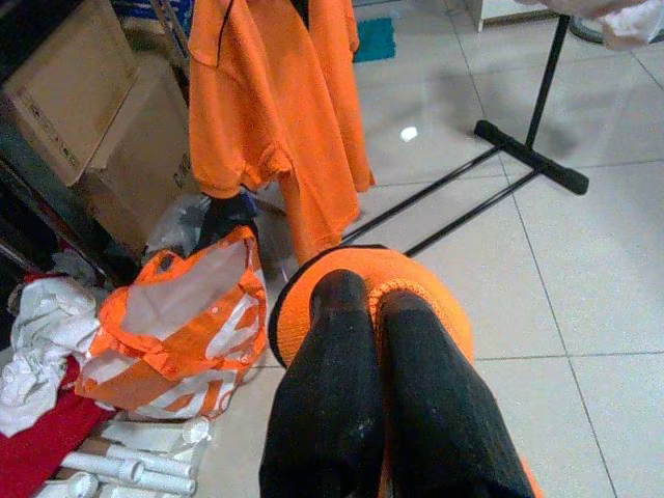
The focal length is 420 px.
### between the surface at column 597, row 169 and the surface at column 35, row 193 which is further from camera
The surface at column 597, row 169.

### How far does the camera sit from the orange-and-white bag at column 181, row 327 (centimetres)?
Approx. 70.2 cm.

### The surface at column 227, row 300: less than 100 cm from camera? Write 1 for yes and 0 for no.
1

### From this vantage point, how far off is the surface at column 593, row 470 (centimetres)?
Approx. 70.5 cm.

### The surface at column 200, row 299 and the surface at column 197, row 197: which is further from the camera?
The surface at column 197, row 197.

